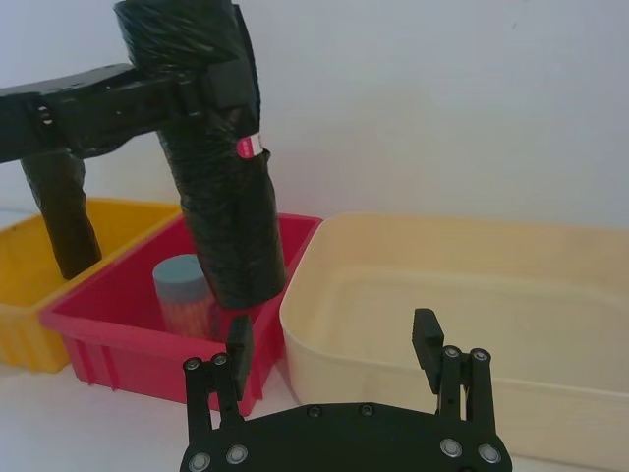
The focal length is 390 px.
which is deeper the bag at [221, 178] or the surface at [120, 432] I'd go with the surface at [120, 432].
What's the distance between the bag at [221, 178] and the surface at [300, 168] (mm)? That's roughly 349 mm.
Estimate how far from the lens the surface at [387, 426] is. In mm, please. Roughly 106 mm from the viewpoint.
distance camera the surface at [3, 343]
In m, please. 0.322 m, roughly.
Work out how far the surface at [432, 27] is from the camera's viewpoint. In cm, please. Its depth is about 40.4 cm.
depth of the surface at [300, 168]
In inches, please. Maybe 20.8 in.
